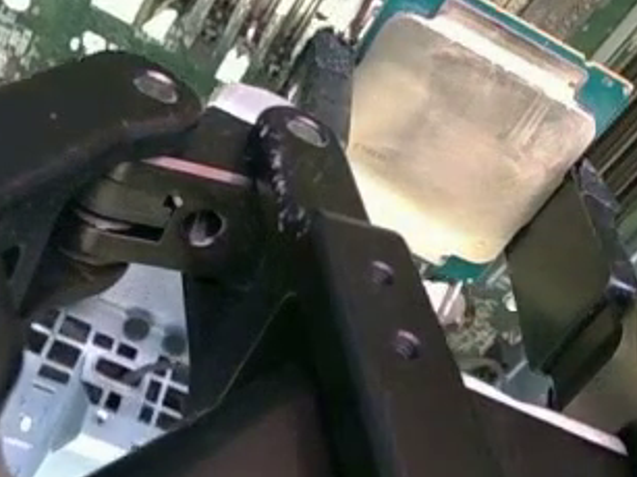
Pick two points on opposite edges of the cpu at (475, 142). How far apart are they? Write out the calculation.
Real size ≈ 4.2 cm
Opposite edges: (356, 68), (553, 191)
Size in pixels = sqrt((553 - 356)^2 + (191 - 68)^2) = 232 px
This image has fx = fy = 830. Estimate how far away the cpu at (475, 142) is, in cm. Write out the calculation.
Depth = focal length * real size / size in pixels = 830 * 4.2 / 232 = 15.0 cm
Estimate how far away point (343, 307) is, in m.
0.079
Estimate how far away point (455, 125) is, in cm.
14.1
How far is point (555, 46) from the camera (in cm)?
13.8
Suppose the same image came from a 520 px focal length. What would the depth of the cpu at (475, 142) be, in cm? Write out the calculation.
Depth = focal length * real size / size in pixels = 520 * 4.2 / 232 = 9.4 cm
